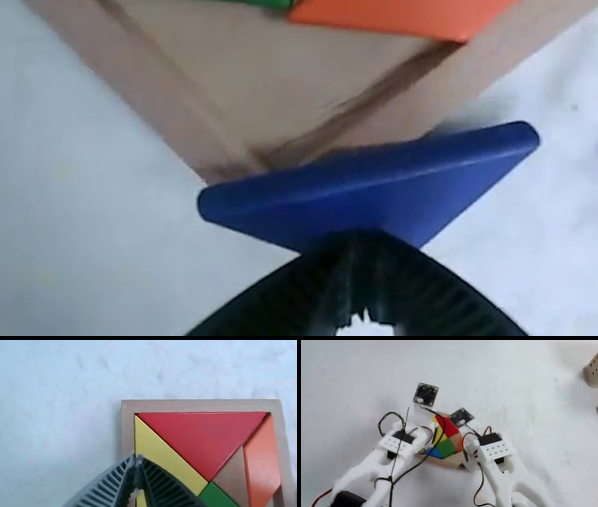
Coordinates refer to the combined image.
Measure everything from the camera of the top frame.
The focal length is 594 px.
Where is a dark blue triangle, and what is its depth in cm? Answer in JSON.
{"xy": [371, 183], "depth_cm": 11.7}
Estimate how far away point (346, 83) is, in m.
0.13
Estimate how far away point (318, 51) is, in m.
0.13
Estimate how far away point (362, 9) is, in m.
0.11
